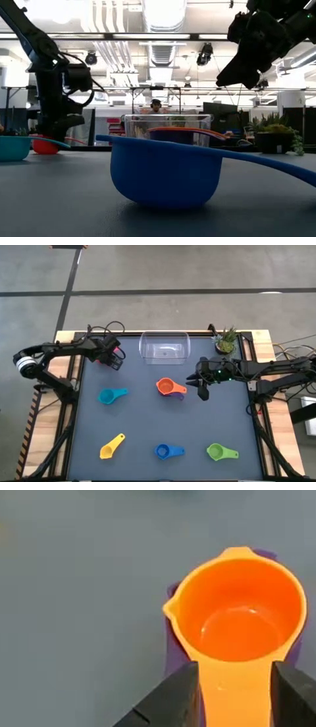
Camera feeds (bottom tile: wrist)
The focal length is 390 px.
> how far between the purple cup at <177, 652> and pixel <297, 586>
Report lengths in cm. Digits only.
7.8
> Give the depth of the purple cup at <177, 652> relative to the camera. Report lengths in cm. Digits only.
22.1
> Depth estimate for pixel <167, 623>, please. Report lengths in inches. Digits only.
8.9
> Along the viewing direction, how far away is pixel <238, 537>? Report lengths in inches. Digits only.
13.3
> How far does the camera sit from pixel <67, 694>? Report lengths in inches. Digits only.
11.2
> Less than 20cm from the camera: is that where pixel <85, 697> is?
no
